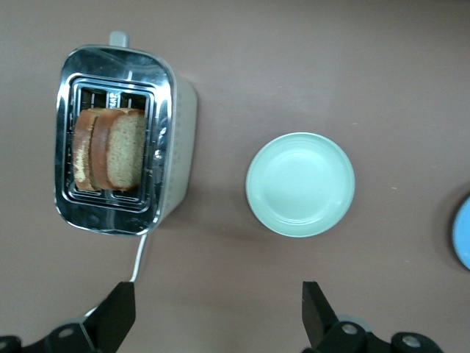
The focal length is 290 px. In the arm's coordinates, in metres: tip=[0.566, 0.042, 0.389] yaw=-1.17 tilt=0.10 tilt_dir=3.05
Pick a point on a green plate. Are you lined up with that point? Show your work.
Green plate: pixel (301, 176)
Where the gripper would land: (241, 176)
Gap right in the image ≈ 0.116 m
Gap up in the image ≈ -0.001 m
Image right, in the arm's axes = (cos(yaw), sin(yaw)) = (cos(-1.17), sin(-1.17)) = (0.390, -0.921)
Image up, in the arm's axes = (-sin(yaw), cos(yaw)) = (0.921, 0.390)
Move = gap right * image right + gap up * image up = 0.116 * (0.390, -0.921) + (-0.001) * (0.921, 0.390) = (0.044, -0.107) m
Target = tip + move = (0.566, 0.042) + (0.044, -0.107) = (0.610, -0.065) m
Length of the move = sqrt(0.044^2 + (-0.107)^2) = 0.116 m
Lined up (within 0.02 m)? 0.116 >= 0.02, so no
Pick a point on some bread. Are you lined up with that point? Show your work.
Bread: pixel (118, 137)
Where the gripper would land: (241, 176)
Gap right in the image ≈ -0.141 m
Gap up in the image ≈ 0.083 m
Image right, in the arm's axes = (cos(yaw), sin(yaw)) = (cos(-1.17), sin(-1.17)) = (0.390, -0.921)
Image up, in the arm's axes = (-sin(yaw), cos(yaw)) = (0.921, 0.390)
Move = gap right * image right + gap up * image up = -0.141 * (0.390, -0.921) + 0.083 * (0.921, 0.390) = (0.021, 0.162) m
Target = tip + move = (0.566, 0.042) + (0.021, 0.162) = (0.587, 0.204) m
Length of the move = sqrt(0.021^2 + 0.162^2) = 0.163 m
Lined up (within 0.02 m)? 0.163 >= 0.02, so no
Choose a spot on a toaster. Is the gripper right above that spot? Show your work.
Toaster: pixel (113, 75)
Where the gripper would land: (241, 176)
Gap right in the image ≈ -0.153 m
Gap up in the image ≈ 0.160 m
Image right, in the arm's axes = (cos(yaw), sin(yaw)) = (cos(-1.17), sin(-1.17)) = (0.390, -0.921)
Image up, in the arm's axes = (-sin(yaw), cos(yaw)) = (0.921, 0.390)
Move = gap right * image right + gap up * image up = -0.153 * (0.390, -0.921) + 0.160 * (0.921, 0.390) = (0.088, 0.203) m
Target = tip + move = (0.566, 0.042) + (0.088, 0.203) = (0.654, 0.245) m
Length of the move = sqrt(0.088^2 + 0.203^2) = 0.221 m
Lined up (within 0.02 m)? 0.221 >= 0.02, so no
